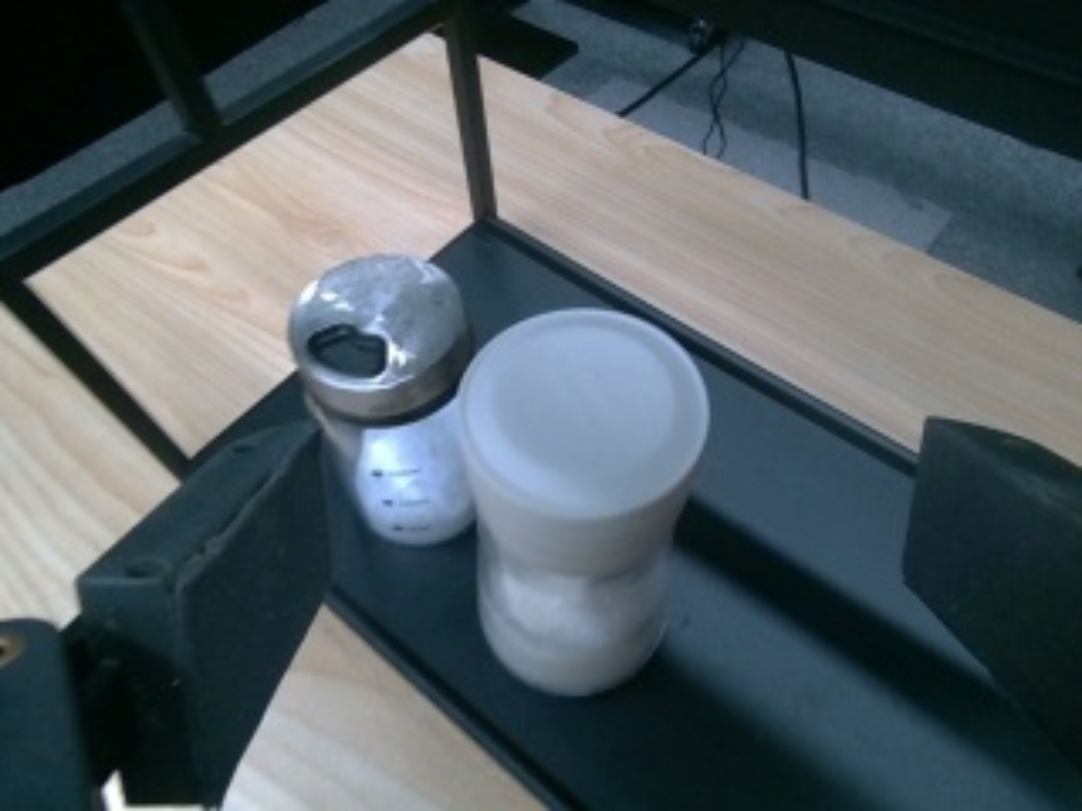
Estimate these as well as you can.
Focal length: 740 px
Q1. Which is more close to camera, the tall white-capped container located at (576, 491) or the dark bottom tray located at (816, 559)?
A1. tall white-capped container

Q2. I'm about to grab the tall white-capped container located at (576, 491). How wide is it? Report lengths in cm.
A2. 4.6

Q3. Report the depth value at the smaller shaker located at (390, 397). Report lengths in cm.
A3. 20.8

